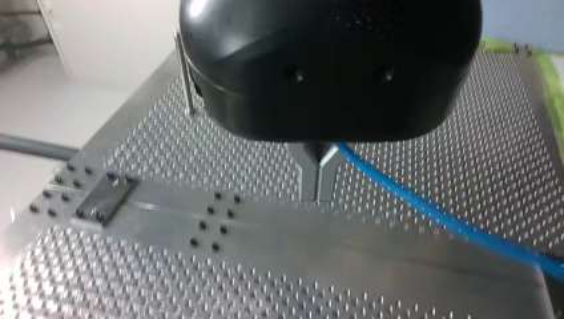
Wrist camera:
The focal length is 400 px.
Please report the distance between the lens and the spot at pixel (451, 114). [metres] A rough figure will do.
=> 0.77
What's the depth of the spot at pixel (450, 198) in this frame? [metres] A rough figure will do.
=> 0.61
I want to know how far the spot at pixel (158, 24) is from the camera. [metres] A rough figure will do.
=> 1.70
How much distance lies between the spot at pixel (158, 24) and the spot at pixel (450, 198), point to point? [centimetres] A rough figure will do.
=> 150
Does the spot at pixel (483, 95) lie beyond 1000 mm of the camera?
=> No.
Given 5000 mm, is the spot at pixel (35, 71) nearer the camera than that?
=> Yes.
